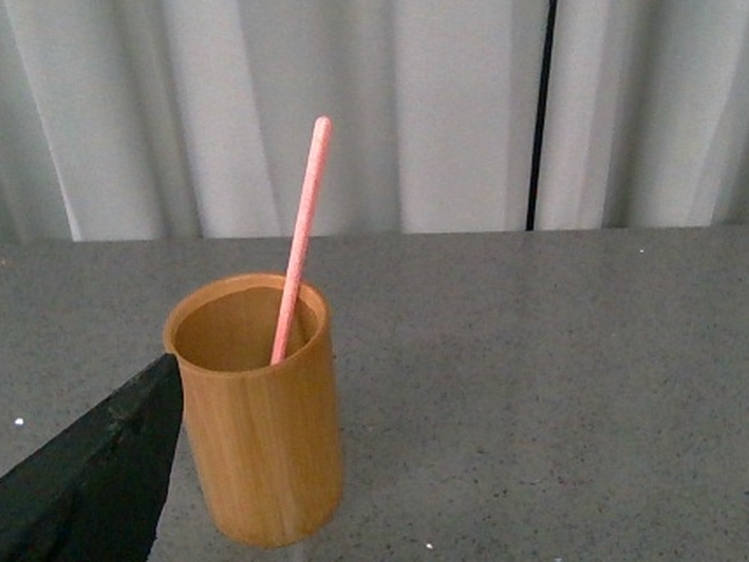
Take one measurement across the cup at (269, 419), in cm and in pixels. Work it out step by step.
True span ~ 14.6 cm
Endpoints: (234, 277), (300, 539)
Span in the image = sqrt((300 - 234)**2 + (539 - 277)**2) = 270 px
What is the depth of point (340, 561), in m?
0.370
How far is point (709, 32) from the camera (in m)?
0.573
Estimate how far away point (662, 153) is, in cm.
64.2
